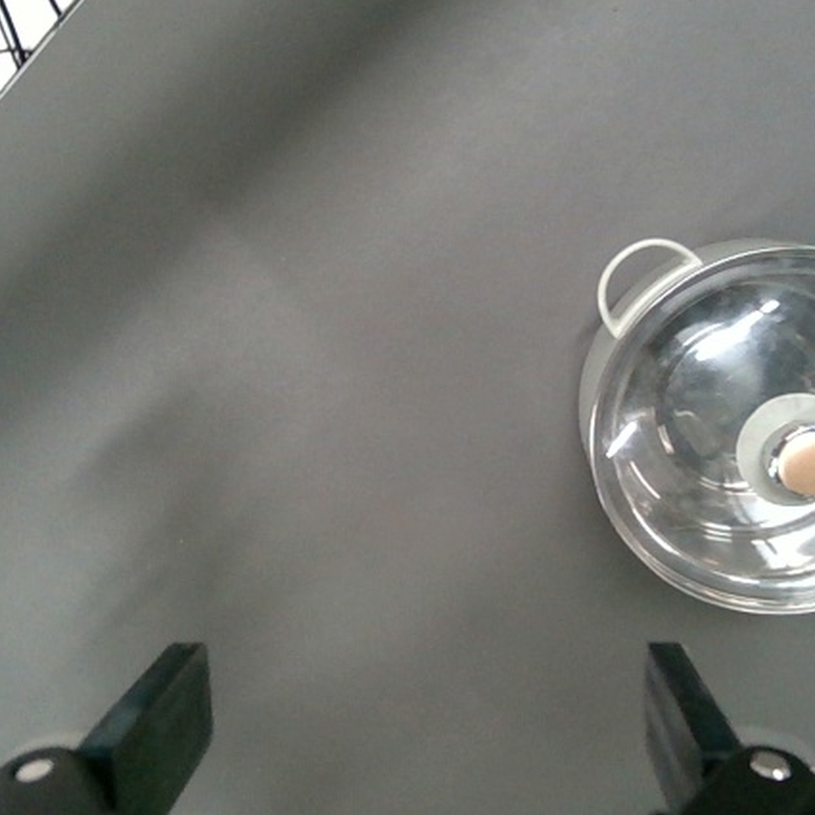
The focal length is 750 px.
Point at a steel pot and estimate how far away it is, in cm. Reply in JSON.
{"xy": [785, 447], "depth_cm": 41.2}
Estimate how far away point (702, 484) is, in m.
0.57
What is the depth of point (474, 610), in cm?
66.0
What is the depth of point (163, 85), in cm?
60.0
